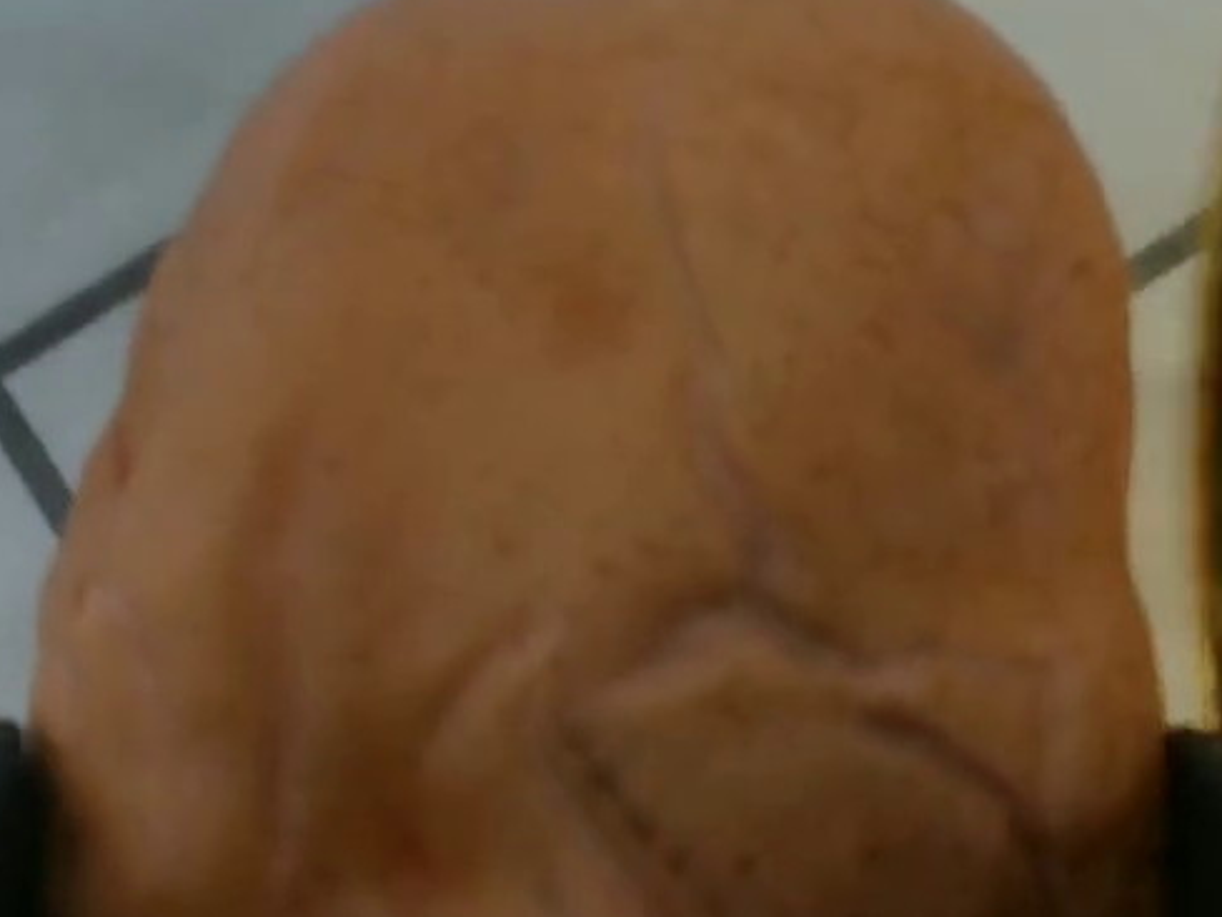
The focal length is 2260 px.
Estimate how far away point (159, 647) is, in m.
0.10
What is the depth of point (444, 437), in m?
0.10
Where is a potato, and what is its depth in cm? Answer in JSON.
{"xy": [619, 487], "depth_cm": 9.7}
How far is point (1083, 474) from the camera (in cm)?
10.6
